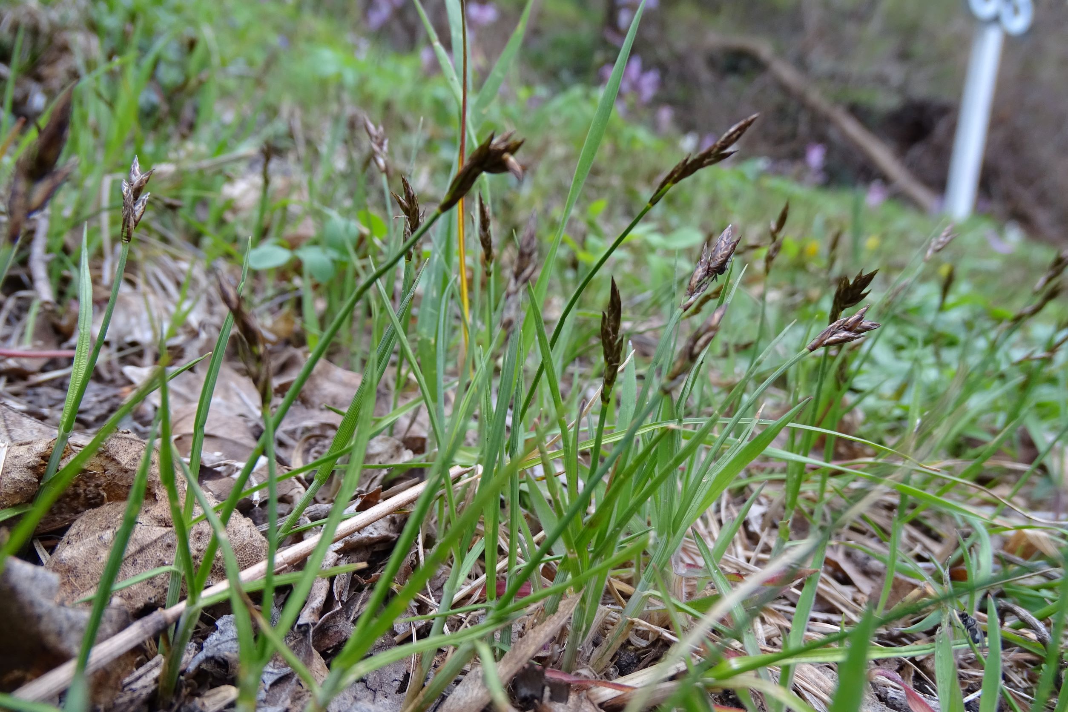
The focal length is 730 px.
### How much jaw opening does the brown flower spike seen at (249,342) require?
0.4cm

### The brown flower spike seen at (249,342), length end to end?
2.0cm

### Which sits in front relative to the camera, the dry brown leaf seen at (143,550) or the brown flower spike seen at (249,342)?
the brown flower spike

